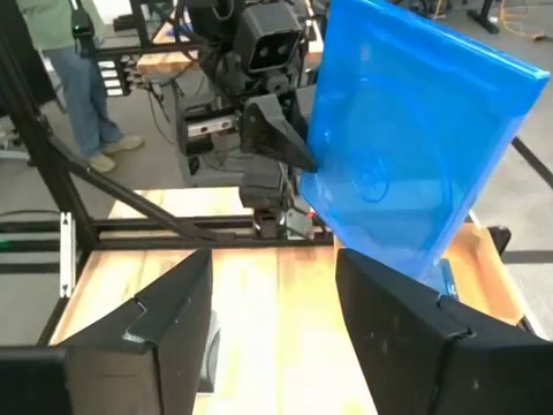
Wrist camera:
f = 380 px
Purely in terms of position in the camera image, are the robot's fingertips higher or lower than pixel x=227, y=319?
higher
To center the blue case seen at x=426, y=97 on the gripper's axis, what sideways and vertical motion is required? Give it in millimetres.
84 mm to the right, 39 mm up
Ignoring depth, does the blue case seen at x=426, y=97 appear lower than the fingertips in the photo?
no
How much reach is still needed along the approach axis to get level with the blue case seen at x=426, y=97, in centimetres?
10.8 cm
